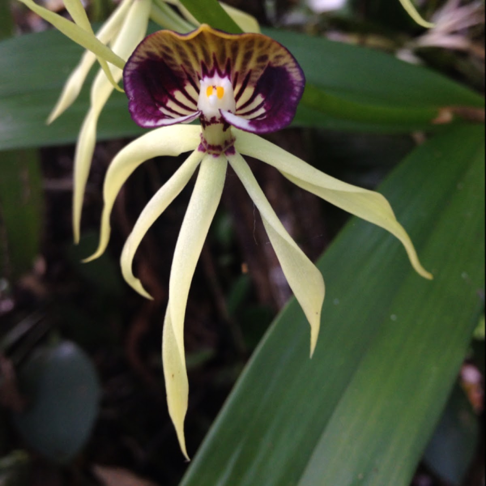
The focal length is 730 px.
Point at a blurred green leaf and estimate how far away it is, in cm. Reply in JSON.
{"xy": [58, 401], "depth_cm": 17.5}
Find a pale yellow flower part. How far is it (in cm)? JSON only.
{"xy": [184, 280], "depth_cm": 9.9}
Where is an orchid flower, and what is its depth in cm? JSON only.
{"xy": [221, 138], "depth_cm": 10.4}
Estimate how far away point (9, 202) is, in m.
0.174
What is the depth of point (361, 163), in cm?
19.1
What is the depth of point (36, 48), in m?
0.141
